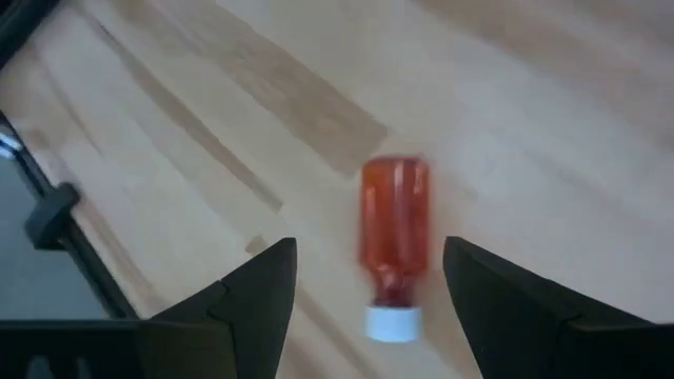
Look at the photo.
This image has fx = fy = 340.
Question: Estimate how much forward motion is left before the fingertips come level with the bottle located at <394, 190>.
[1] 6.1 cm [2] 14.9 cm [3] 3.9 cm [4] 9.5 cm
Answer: 4

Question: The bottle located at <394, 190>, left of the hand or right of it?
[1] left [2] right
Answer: 2

